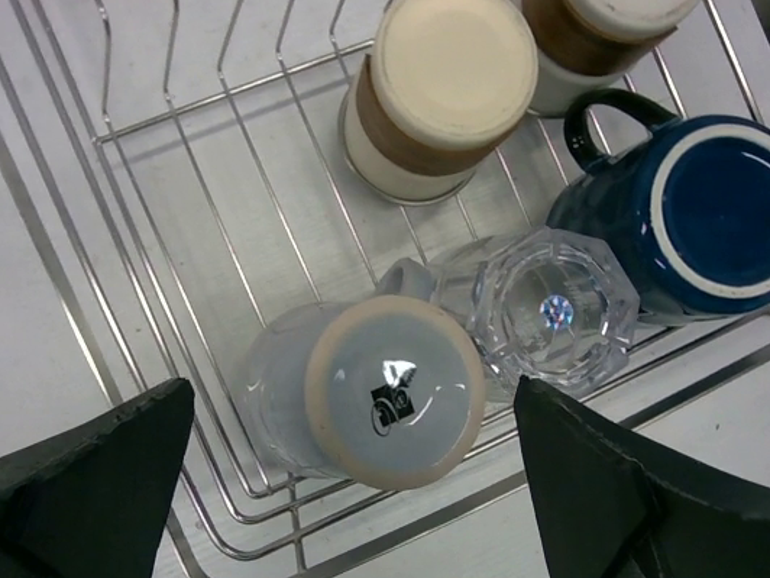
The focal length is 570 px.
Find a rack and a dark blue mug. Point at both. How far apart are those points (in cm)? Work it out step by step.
Rack: pixel (212, 212), depth ≈ 30.2 cm
Dark blue mug: pixel (707, 216), depth ≈ 22.1 cm
Offset across the image ≈ 22.0 cm
Depth offset = 30.2 - 22.1 = 8.1 cm
Distance = √(offset across the image² + depth offset²) = √(22.0² + 8.1²) = 23.4 cm
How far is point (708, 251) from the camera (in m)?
0.219
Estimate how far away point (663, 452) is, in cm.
9.5
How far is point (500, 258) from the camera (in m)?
0.207
